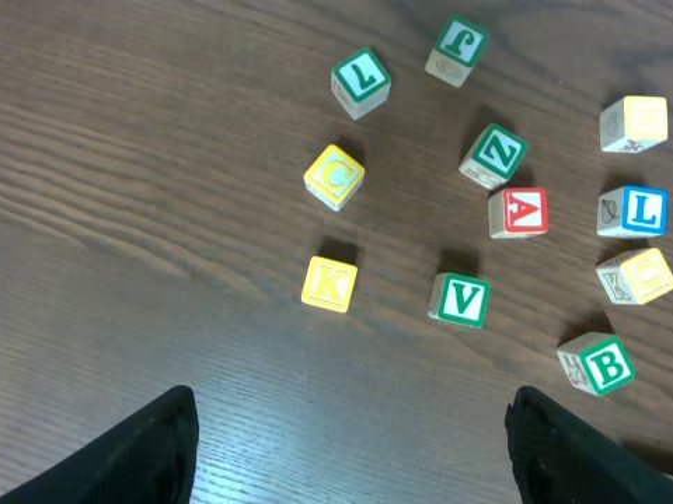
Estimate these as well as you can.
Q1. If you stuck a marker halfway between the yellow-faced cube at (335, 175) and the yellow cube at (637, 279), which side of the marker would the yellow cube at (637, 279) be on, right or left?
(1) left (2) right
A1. (2) right

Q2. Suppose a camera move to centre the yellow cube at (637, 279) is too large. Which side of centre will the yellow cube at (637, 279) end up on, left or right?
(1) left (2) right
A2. (1) left

